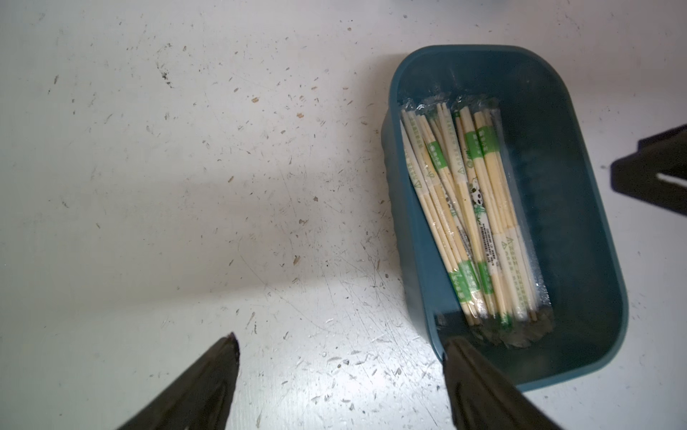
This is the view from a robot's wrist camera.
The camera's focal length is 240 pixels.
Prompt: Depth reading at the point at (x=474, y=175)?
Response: 24.4 cm

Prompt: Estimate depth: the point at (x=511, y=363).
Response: 18.2 cm

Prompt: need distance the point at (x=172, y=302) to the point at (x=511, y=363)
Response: 27.0 cm

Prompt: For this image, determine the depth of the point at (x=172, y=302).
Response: 19.5 cm

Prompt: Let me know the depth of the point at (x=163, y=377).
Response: 18.5 cm

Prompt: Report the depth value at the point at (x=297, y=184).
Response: 22.6 cm

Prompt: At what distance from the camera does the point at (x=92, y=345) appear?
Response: 18.2 cm

